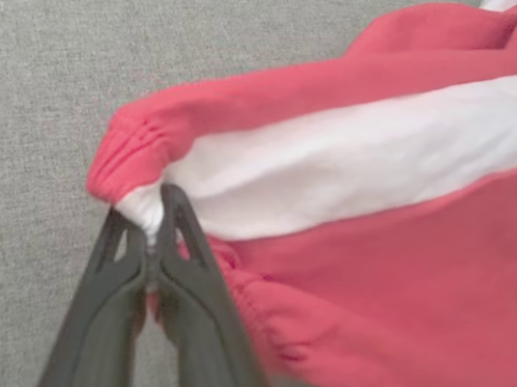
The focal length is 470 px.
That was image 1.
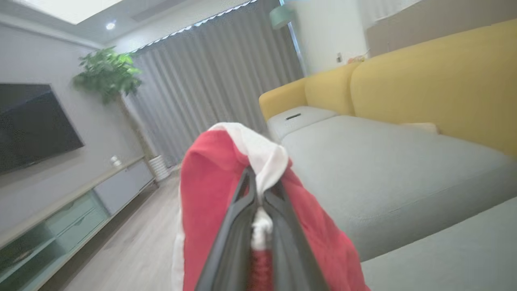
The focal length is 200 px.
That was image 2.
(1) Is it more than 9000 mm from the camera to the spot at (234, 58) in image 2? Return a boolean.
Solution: False
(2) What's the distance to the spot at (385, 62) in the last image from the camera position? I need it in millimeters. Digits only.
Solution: 1083
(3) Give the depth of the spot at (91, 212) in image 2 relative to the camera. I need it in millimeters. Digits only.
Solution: 1701
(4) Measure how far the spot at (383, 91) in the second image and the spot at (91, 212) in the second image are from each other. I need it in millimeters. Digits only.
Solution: 2444
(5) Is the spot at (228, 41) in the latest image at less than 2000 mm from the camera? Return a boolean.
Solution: False
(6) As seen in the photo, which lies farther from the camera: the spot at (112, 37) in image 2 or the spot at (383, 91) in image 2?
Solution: spot at (112, 37) in image 2
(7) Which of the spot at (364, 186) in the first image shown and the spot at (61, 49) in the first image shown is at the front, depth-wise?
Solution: spot at (364, 186) in the first image shown
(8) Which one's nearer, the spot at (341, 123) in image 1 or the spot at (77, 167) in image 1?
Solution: spot at (341, 123) in image 1
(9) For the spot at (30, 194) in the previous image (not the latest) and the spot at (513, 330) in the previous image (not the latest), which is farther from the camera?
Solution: spot at (513, 330) in the previous image (not the latest)
